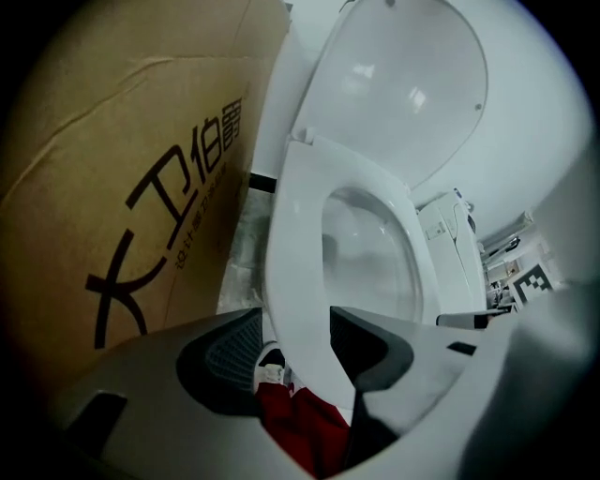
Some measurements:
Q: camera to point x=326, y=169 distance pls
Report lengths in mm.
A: ~219 mm
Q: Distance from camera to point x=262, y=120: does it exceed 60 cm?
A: no
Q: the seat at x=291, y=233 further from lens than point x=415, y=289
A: no
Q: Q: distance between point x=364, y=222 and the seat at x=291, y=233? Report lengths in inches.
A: ~10.8 in
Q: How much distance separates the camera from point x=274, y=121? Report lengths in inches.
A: ~15.7 in
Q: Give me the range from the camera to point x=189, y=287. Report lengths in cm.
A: ~18.8 cm
